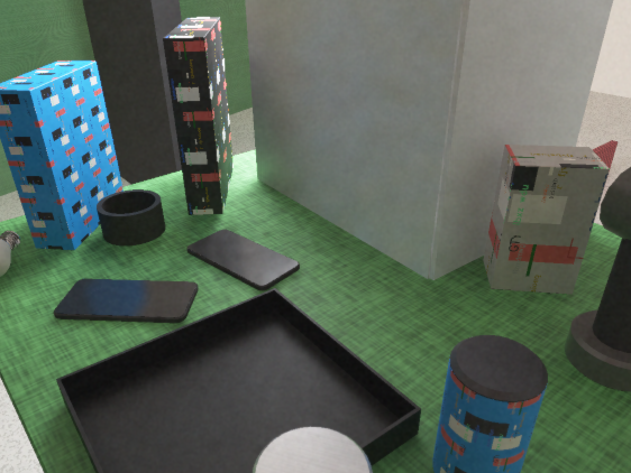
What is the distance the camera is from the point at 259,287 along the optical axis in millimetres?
654

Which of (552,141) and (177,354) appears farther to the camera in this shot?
(552,141)

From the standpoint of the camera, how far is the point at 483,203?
2.215 ft

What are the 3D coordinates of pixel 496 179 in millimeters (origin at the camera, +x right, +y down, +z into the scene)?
(228, -71, 673)

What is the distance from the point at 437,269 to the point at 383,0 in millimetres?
323

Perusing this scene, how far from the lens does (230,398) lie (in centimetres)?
49.8

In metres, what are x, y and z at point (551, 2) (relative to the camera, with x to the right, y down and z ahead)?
(0.261, -0.258, 0.597)

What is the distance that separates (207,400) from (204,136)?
0.420 meters

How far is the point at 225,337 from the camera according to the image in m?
0.575

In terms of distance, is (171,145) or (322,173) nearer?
(322,173)

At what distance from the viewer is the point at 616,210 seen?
468 mm

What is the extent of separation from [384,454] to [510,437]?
0.119 meters

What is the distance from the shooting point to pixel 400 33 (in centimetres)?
59.4

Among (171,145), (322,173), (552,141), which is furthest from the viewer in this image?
(171,145)

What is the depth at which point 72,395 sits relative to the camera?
49.5cm

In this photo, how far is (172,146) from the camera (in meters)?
2.343

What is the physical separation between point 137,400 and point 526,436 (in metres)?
0.341
